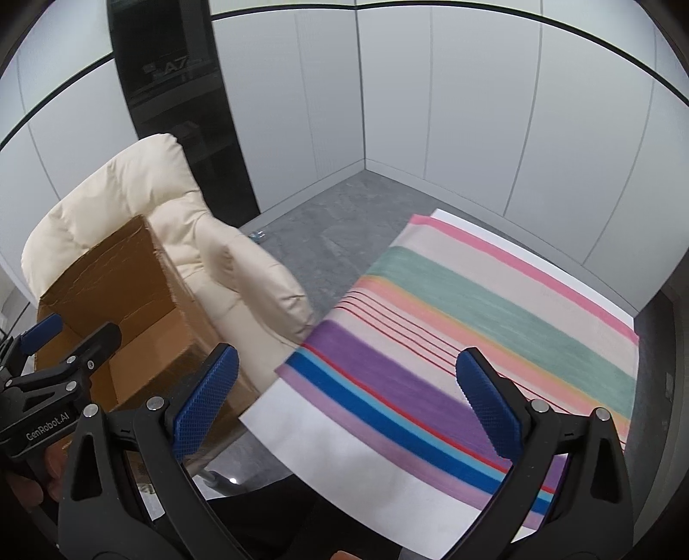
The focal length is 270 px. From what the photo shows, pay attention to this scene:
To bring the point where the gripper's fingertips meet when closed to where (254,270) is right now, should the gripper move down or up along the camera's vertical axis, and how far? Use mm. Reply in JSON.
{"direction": "up", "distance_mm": 37}

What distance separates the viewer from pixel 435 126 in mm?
1075

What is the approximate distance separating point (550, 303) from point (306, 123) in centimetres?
121.2

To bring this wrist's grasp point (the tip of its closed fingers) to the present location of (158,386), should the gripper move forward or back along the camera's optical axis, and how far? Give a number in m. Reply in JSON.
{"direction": "forward", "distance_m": 0.039}

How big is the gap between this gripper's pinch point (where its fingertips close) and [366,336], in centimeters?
24.3

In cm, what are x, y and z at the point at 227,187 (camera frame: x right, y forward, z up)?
(-51.4, 102.5, 36.2)

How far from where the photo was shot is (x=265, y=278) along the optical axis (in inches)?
14.45

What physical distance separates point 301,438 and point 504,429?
0.931ft

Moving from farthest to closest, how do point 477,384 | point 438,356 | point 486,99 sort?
point 486,99 > point 438,356 > point 477,384

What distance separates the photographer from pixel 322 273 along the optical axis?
1065 millimetres

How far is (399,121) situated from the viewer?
120.2 cm

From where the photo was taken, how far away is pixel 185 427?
59 mm

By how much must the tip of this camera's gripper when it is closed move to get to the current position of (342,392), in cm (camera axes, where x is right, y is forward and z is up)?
(-0.6, 18.4, -11.8)

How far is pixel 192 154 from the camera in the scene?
32.47 inches

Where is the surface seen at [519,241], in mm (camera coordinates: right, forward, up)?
(848, 1091, 144)

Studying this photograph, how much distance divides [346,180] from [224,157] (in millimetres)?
774

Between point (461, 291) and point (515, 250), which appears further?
point (515, 250)

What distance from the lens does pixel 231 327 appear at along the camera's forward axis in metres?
0.442

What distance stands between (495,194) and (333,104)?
0.909 m

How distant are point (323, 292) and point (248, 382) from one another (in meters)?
0.678

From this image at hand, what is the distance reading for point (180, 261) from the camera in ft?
1.720

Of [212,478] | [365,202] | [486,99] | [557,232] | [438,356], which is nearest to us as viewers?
[438,356]

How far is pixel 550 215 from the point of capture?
88.7cm

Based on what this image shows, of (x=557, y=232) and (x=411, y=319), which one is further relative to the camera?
(x=557, y=232)

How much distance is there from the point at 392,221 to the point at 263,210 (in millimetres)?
631

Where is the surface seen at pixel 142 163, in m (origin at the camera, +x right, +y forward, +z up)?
(-0.448, 0.418, 0.237)
